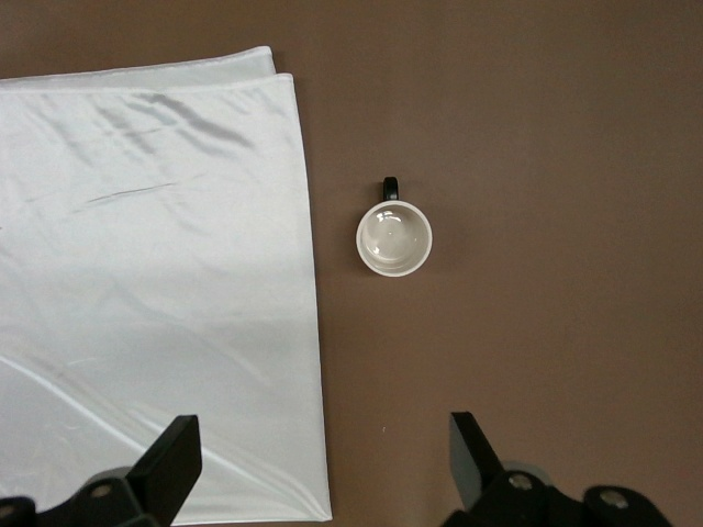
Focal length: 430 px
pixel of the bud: no bud in this image
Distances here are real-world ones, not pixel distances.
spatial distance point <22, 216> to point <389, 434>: 64 centimeters
